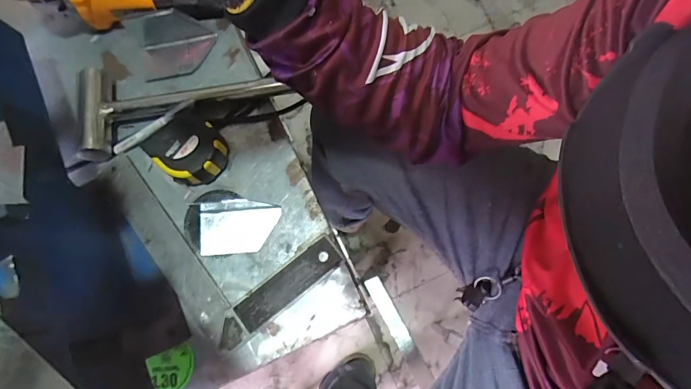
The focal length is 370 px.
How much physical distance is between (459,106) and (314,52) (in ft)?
0.430

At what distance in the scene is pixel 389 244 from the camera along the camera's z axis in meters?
0.997

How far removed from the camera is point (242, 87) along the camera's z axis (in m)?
0.503

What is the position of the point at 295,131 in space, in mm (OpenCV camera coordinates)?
(-141, -176, 1050)

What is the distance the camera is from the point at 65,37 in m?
0.565

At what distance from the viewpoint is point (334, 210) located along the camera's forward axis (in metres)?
0.793

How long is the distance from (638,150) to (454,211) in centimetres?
28.8

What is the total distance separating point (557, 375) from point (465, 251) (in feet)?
0.523

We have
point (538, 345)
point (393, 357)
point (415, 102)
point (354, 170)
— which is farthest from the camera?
point (393, 357)

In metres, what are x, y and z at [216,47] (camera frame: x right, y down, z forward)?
(-0.187, -0.214, 0.541)

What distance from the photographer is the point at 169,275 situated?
46.5 centimetres

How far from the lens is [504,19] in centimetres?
115.2

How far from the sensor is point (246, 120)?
0.515 meters

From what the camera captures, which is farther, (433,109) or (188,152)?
(188,152)

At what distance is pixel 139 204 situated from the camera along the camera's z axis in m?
0.488

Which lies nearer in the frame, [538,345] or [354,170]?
[538,345]

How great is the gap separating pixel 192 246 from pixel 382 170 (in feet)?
0.848

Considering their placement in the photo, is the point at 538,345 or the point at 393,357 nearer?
the point at 538,345

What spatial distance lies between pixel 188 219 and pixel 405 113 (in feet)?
1.019

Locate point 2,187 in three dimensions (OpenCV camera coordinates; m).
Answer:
(-0.279, -0.006, 0.303)

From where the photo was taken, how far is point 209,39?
54.0 cm

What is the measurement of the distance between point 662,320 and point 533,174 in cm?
32.9

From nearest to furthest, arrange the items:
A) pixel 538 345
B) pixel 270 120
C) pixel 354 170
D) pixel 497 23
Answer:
pixel 538 345
pixel 354 170
pixel 270 120
pixel 497 23
